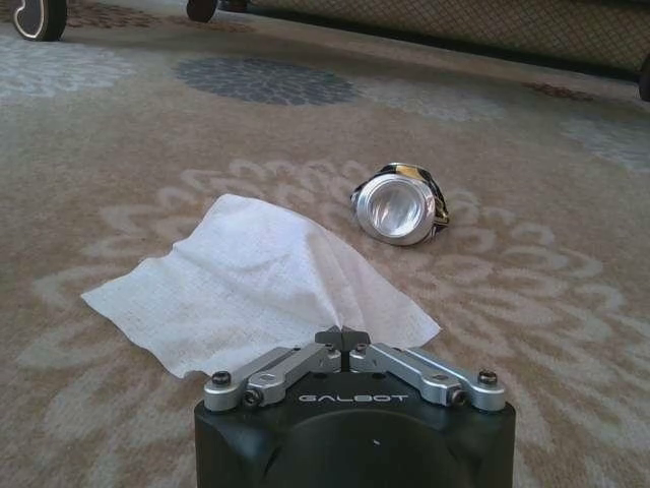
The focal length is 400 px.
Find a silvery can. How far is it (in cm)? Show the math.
Location: (399, 204)
Edge pixels: (367, 233), (435, 181)
Apparent size = √((435 − 367)² + (233 − 181)²) = 86 px
True size ≈ 7.8 cm
Distance from the camera = focal length × true size / apparent size = 400 × 7.8 / 86 = 36.3 cm
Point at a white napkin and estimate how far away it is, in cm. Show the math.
Location: (254, 281)
Edge pixels: (86, 302), (369, 264)
Apparent size = √((369 − 86)² + (302 − 264)²) = 286 px
True size ≈ 18.1 cm
Distance from the camera = focal length × true size / apparent size = 400 × 18.1 / 286 = 25.3 cm
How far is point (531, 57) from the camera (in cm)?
159.3
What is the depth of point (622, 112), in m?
1.01
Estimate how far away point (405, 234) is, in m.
0.34
